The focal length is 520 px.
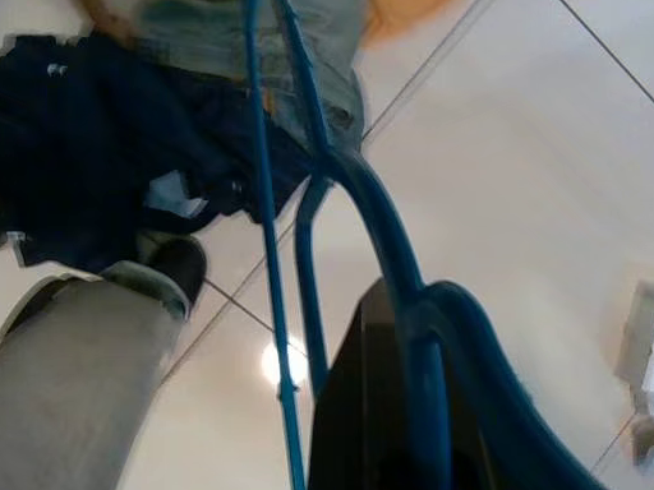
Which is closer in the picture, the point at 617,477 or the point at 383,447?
the point at 383,447

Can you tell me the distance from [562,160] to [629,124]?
110 millimetres

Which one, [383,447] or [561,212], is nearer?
[383,447]

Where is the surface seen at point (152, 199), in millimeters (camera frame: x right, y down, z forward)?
(-181, -48, 545)

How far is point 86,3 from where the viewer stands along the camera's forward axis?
20.67 inches

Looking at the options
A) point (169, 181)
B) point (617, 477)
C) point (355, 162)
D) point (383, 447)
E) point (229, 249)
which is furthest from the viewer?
point (617, 477)

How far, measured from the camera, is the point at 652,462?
2.502ft

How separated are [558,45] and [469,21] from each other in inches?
5.12

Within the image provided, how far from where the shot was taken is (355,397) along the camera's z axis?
7.0cm

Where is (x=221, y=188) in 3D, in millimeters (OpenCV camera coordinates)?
(-111, -61, 551)

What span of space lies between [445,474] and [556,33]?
696 mm

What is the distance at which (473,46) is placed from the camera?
616 mm

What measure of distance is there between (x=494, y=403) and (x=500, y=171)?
2.093 feet

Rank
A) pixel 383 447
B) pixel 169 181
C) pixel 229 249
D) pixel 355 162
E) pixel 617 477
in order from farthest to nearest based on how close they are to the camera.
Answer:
pixel 617 477 → pixel 229 249 → pixel 169 181 → pixel 355 162 → pixel 383 447

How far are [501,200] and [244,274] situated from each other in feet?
1.12

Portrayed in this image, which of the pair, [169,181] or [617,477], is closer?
[169,181]

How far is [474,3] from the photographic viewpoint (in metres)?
0.59

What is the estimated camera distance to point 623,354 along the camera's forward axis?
2.427ft

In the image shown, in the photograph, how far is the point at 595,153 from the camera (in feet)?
2.18

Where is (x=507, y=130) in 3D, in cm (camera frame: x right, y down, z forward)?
(23.1, -14.7, 64.5)

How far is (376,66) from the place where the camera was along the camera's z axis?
2.043 ft

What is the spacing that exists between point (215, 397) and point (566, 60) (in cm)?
62.0

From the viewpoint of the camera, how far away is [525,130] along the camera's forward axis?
648 millimetres
